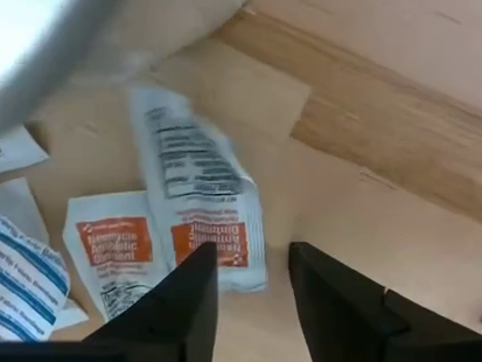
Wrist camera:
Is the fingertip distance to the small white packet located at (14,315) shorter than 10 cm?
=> Yes
